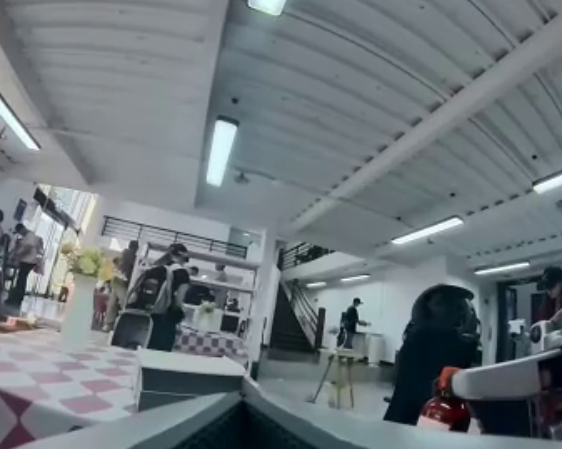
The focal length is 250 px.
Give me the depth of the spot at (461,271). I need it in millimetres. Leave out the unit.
5239
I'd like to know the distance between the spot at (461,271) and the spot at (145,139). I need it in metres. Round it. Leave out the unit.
6.69
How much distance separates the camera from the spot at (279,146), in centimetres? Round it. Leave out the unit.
298
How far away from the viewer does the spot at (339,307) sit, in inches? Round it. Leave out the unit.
255
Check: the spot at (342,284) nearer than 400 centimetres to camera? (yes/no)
No.
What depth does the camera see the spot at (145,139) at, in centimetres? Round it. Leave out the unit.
298
